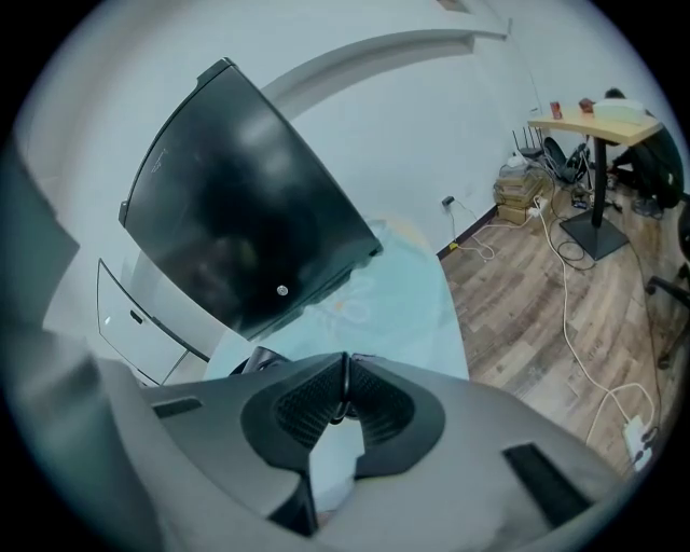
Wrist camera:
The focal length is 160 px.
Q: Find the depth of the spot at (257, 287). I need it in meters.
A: 0.30 m
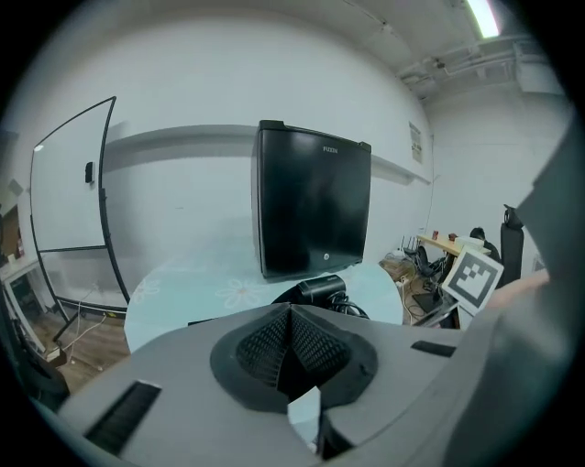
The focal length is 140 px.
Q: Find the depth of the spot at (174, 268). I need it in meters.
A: 0.48 m
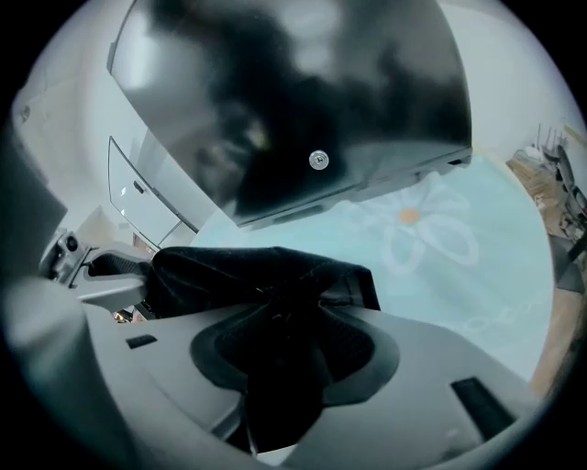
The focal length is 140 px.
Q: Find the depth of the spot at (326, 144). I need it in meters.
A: 0.13 m
